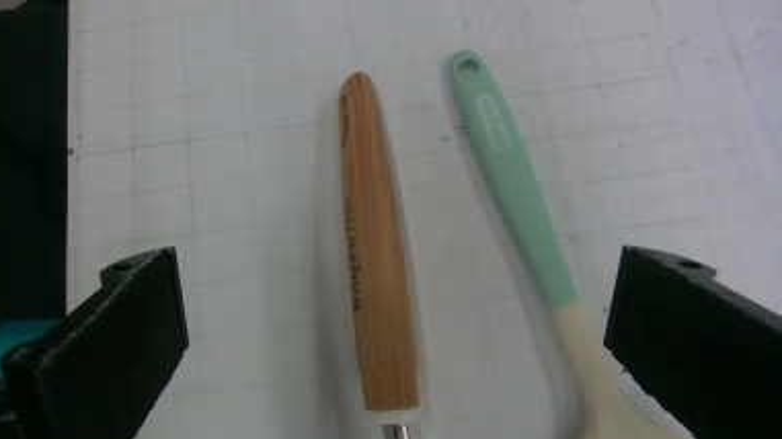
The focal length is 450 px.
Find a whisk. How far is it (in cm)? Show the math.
Pixel: (378, 277)
Edge pixels: (350, 286), (409, 279)
Apparent size = √((409 - 350)² + (286 - 279)²) = 59 px
Actual size ≈ 2.0 cm
Distance from the camera = focal length × actual size / apparent size = 450 × 2.0 / 59 = 15.3 cm
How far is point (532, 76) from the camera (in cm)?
17.9
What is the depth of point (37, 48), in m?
0.301
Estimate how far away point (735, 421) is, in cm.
6.6
